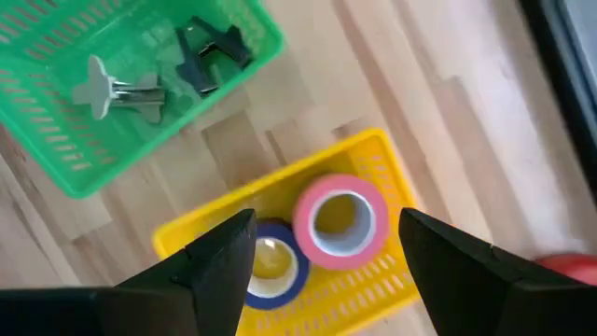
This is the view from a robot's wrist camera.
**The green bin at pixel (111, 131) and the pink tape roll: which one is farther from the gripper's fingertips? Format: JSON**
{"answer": "green bin"}

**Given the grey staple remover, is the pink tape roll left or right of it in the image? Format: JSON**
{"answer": "right"}

